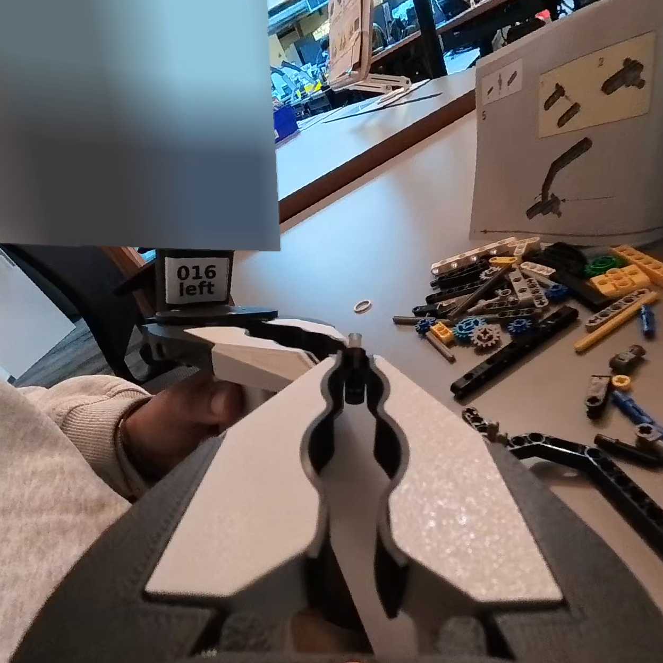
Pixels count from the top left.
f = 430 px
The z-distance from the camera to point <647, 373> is 7.6 inches.
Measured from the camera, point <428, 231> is 18.2 inches away.
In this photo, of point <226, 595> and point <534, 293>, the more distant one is point <534, 293>.
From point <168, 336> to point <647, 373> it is 8.9 inches.
